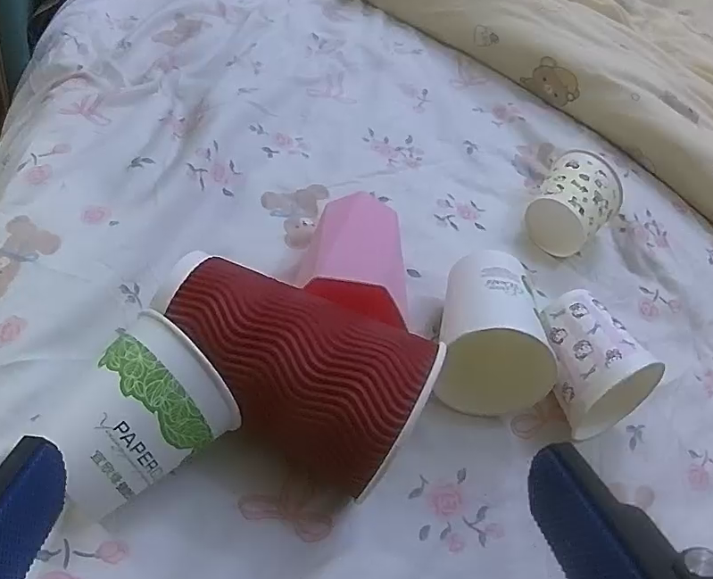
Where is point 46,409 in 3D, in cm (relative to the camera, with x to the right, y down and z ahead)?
(-14.9, 5.9, 23.2)

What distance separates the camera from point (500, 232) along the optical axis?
429 mm

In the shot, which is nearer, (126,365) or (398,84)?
(126,365)

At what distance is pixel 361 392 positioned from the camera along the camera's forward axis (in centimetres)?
22.2

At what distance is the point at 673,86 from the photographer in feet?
1.786

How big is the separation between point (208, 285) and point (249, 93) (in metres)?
0.279

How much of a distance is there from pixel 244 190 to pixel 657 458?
0.346 metres

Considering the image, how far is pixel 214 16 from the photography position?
0.539 m

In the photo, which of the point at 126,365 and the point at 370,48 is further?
the point at 370,48

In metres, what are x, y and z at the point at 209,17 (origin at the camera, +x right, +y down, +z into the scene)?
(-0.155, -0.300, 0.535)

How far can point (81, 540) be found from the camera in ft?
0.682

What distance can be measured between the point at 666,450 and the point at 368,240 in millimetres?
248

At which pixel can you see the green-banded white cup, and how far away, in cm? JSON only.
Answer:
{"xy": [159, 420], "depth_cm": 21.1}

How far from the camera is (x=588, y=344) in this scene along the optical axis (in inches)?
11.61

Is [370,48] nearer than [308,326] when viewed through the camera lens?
No

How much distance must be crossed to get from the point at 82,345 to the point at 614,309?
374 millimetres

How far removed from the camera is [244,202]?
0.382 metres

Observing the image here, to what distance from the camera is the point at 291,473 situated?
264mm
